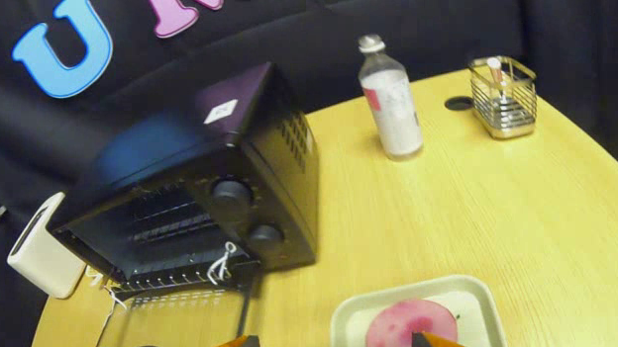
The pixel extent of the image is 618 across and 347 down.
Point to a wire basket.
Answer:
(502,97)

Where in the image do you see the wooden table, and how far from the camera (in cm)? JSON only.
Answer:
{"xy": [559, 237], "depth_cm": 24.8}

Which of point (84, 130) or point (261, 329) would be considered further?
point (84, 130)

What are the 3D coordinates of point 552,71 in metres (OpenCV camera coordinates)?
(0.686, -0.371, 0.702)

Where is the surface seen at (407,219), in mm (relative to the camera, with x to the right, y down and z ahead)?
(112, 59, 353)

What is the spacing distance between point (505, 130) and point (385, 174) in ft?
0.604

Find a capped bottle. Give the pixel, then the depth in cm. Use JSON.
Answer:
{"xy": [390, 101], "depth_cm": 40.3}

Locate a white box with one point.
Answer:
[43,256]

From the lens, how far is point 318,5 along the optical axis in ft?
2.168

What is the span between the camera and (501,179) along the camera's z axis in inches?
13.41

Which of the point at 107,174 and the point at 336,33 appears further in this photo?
the point at 336,33

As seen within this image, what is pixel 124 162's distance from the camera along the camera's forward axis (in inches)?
13.05

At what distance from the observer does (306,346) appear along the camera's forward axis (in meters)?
0.273

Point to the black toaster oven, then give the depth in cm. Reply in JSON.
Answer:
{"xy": [204, 189], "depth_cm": 27.7}

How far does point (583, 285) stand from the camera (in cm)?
19.7

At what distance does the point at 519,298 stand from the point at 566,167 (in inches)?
8.23

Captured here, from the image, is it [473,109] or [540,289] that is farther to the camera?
[473,109]

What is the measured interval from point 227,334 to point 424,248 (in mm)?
246

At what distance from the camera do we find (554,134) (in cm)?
35.8

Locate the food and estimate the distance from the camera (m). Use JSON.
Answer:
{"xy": [392, 336], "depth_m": 0.249}

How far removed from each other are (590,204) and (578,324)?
0.527ft

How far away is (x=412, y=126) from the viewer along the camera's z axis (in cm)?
42.5

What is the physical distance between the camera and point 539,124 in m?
0.387
